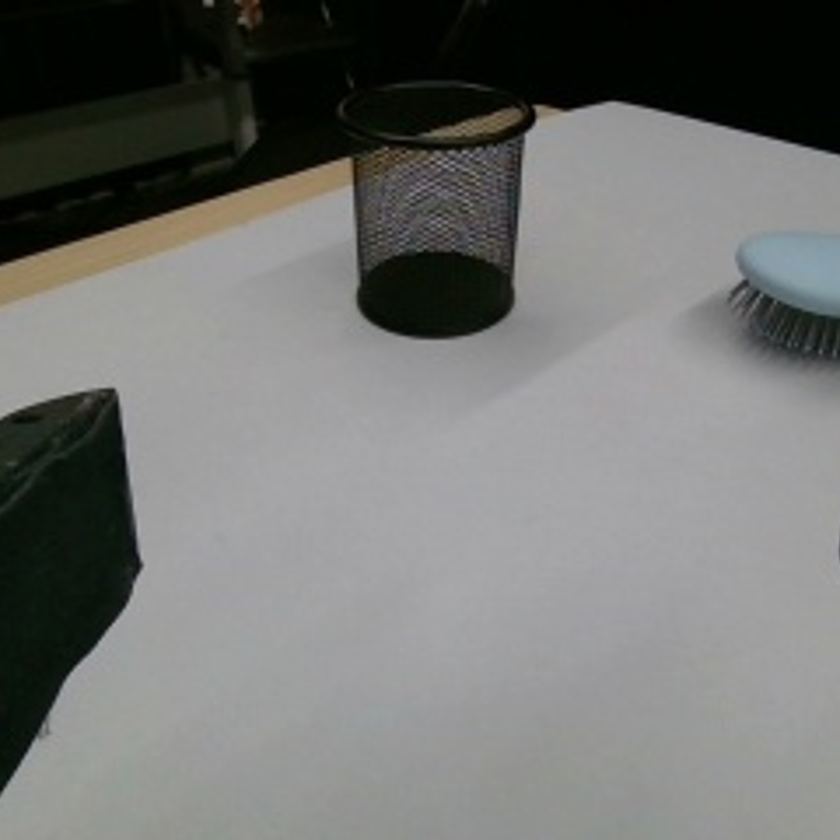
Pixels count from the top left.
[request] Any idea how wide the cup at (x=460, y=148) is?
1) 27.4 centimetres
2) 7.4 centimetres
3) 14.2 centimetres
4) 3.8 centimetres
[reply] 2
